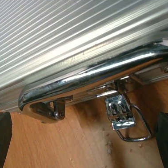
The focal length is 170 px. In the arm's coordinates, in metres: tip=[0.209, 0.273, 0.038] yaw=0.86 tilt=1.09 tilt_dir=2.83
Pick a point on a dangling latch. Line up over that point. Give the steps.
Dangling latch: pixel (122, 111)
Going straight down, the gripper lands at: (110, 129)
Error right in the picture ≈ 0.020 m
Error up in the picture ≈ 0.006 m
Picture right, in the arm's axes = (cos(yaw), sin(yaw)) = (cos(0.86), sin(0.86)) = (0.652, 0.758)
Picture up, in the arm's axes = (-sin(yaw), cos(yaw)) = (-0.758, 0.652)
Move = error right × picture right + error up × picture up = 0.020 × (0.652, 0.758) + 0.006 × (-0.758, 0.652) = (0.008, 0.019) m
Target = tip + move = (0.209, 0.273) + (0.008, 0.019) = (0.217, 0.292) m
Length of the move = √(0.008² + 0.019²) = 0.021 m
Lined up to begin with (within 0.02 m)? 0.021 ≥ 0.02, so no
